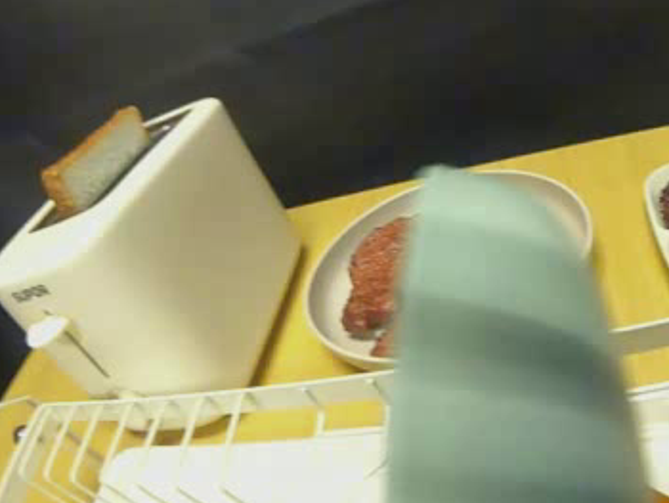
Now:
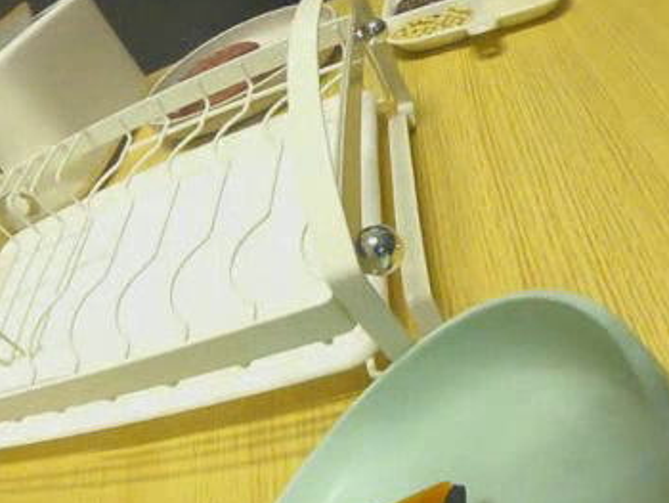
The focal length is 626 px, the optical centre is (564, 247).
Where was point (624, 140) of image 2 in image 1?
out of view
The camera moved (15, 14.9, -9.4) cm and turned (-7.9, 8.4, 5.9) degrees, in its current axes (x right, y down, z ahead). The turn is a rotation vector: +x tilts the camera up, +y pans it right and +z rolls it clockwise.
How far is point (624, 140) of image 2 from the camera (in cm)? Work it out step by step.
In image 1: out of view, so can't triangulate
Estimated depth ≈ 32.5 cm
